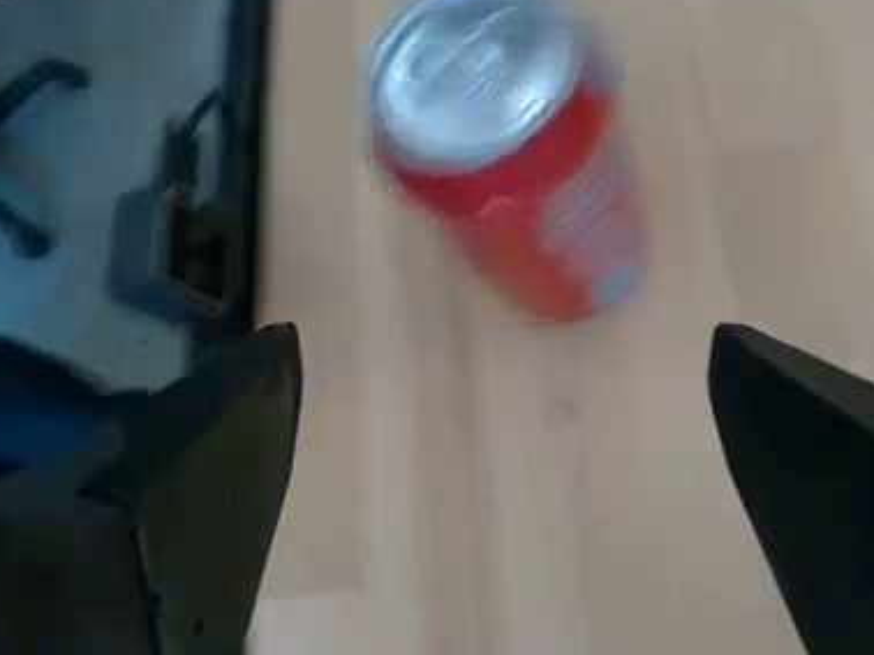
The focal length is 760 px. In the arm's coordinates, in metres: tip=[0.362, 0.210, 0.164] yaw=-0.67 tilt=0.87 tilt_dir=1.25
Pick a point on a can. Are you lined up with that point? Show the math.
Can: at (498, 142)
Spot straight below the gripper: (667, 497)
Gap right in the image ≈ -0.014 m
Gap up in the image ≈ 0.064 m
Image right, in the arm's axes = (cos(yaw), sin(yaw)) = (cos(-0.67), sin(-0.67)) = (0.784, -0.621)
Image up, in the arm's axes = (-sin(yaw), cos(yaw)) = (0.621, 0.784)
Move = gap right × image right + gap up × image up = -0.014 × (0.784, -0.621) + 0.064 × (0.621, 0.784) = (0.029, 0.059) m
Target = tip + move = (0.362, 0.210) + (0.029, 0.059) = (0.391, 0.269) m
Distance to move = √(0.029² + 0.059²) = 0.066 m
Lined up (within 0.02 m)? 0.066 ≥ 0.02, so no
